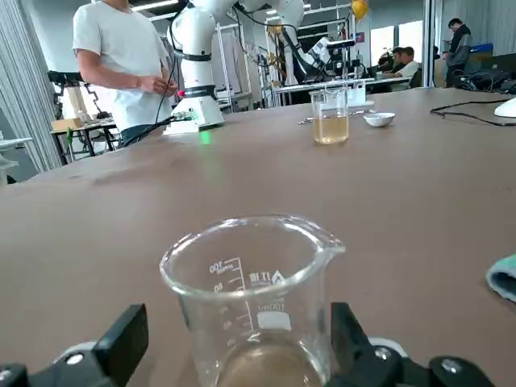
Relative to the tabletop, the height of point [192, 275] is 6 cm.
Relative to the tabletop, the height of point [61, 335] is 0 cm.
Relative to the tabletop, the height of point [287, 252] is 6 cm.
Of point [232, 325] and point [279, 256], point [279, 256] is higher.
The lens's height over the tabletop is 13 cm.
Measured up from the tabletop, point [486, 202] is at 0 cm.
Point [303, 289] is 2 cm above the tabletop.
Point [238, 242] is 6 cm above the tabletop.
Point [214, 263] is 6 cm above the tabletop.
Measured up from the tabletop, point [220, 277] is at 5 cm.
